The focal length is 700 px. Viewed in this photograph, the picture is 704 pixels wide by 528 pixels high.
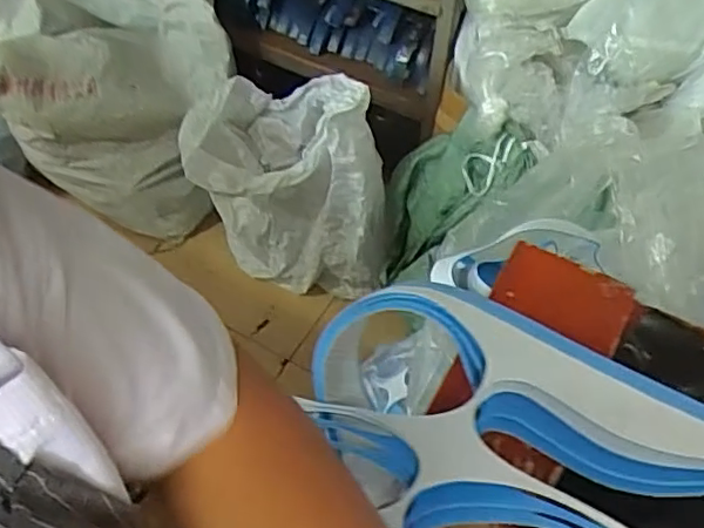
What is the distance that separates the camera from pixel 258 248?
1618 mm

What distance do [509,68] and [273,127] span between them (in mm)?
545

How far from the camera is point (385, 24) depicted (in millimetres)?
1442

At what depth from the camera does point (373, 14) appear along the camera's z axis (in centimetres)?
140.6

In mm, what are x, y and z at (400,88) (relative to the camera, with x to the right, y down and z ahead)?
(103, -373, 1487)

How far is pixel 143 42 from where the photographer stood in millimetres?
1451

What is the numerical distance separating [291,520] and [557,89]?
3.593 feet

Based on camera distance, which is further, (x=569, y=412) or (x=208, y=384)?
(x=569, y=412)

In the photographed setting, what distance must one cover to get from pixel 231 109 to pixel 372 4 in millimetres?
366

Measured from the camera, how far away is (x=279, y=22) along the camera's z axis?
1.48 meters

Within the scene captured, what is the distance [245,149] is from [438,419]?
1.11m

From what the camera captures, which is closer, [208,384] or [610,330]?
[208,384]

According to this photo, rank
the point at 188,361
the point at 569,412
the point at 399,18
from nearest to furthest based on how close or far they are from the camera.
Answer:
the point at 188,361 → the point at 569,412 → the point at 399,18

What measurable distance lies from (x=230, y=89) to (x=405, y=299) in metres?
1.07

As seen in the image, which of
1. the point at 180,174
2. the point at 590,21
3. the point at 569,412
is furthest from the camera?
the point at 180,174

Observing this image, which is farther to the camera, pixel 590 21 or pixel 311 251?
pixel 311 251

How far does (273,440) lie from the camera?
0.36 m

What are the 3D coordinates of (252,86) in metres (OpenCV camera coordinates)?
(-0.209, -0.374, 1.473)

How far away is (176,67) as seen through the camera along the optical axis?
144.7cm

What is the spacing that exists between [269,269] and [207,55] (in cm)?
50.1

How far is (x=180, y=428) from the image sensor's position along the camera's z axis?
1.049 ft

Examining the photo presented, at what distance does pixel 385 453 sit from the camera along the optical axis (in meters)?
0.49

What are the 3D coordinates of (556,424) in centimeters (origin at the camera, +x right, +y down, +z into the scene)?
(14.6, 11.4, 50.0)
